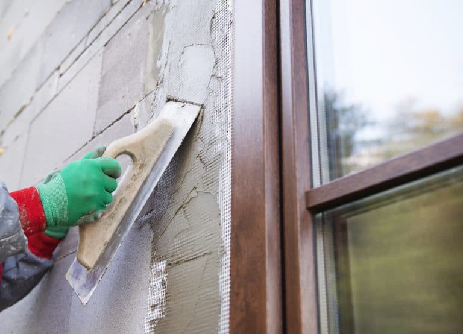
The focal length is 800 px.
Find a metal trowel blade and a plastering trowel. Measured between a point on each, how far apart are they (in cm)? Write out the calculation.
Metal trowel blade: at (96, 274), depth ≈ 96.1 cm
Plastering trowel: at (129, 192), depth ≈ 96.8 cm
Gap across the image ≈ 10.4 cm
Depth gap = 96.8 − 96.1 = 0.7 cm
Distance = √(gap across the image² + depth gap²) = √(10.4² + 0.7²) = 10.4 cm
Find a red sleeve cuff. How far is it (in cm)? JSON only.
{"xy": [30, 210], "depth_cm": 101.1}
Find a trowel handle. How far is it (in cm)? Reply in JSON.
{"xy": [126, 188], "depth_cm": 97.3}
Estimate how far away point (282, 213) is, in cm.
85.0
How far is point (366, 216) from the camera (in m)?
0.794
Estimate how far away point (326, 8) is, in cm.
92.4
